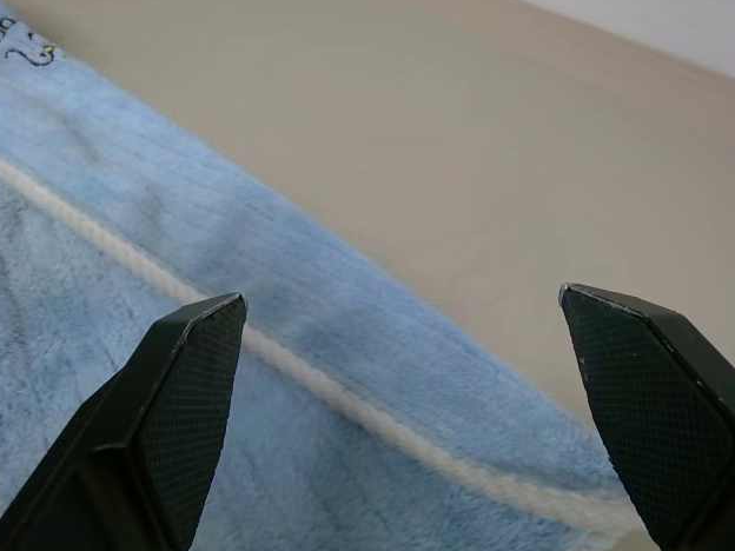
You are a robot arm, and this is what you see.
camera range gap the spot at 507,285 over the spot at 422,371 (m):
0.040
camera range gap the spot at 267,340 over the spot at 352,528 (m):
0.036
camera range gap the spot at 269,237 over the spot at 320,483 (m):
0.067
the spot at 131,373 distance from lens (m):
0.065
